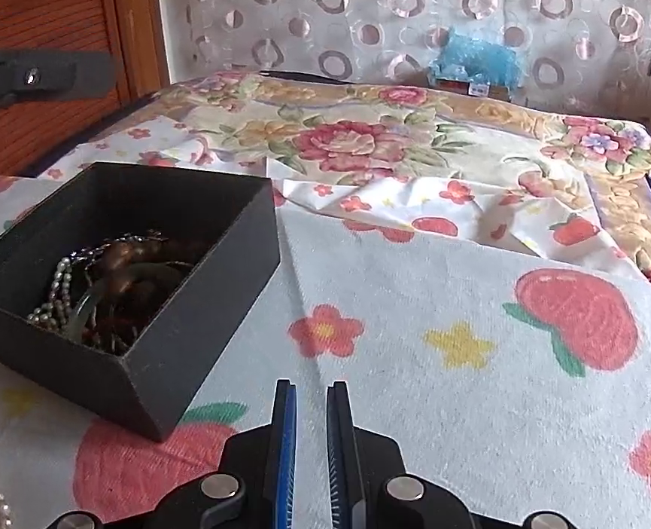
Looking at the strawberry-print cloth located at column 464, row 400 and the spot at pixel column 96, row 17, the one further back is the spot at pixel column 96, row 17.
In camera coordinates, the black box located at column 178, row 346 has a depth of 17cm.
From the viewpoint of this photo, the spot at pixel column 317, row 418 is 19cm away.
